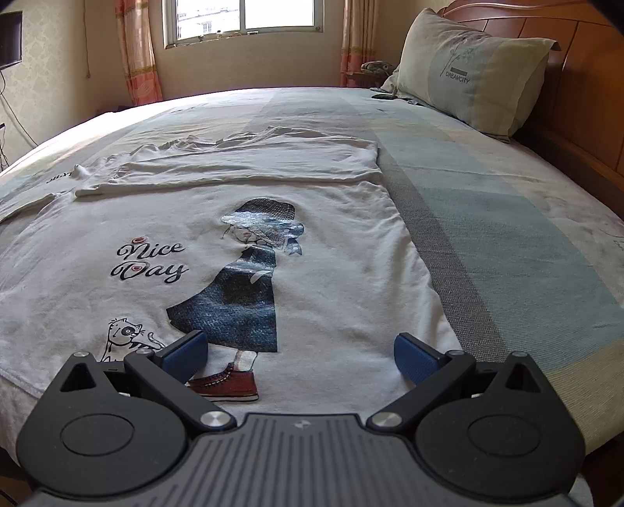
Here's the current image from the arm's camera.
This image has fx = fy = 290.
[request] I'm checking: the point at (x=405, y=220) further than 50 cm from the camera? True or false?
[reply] false
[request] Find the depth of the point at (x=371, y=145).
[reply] About 39.8 cm.
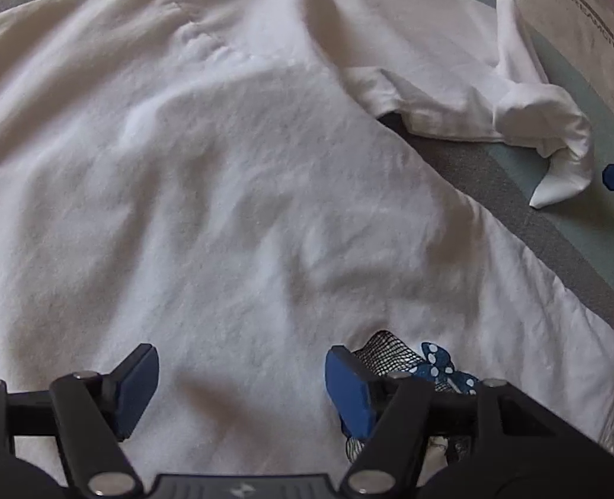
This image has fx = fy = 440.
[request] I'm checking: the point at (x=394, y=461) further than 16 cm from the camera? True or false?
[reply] false
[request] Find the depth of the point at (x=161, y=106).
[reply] About 19.2 cm.
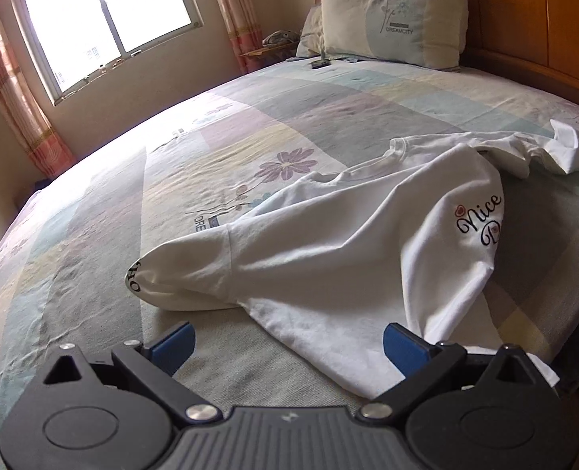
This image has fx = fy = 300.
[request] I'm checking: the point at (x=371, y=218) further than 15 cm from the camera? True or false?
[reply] true
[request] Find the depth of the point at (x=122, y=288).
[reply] About 36.4 cm.
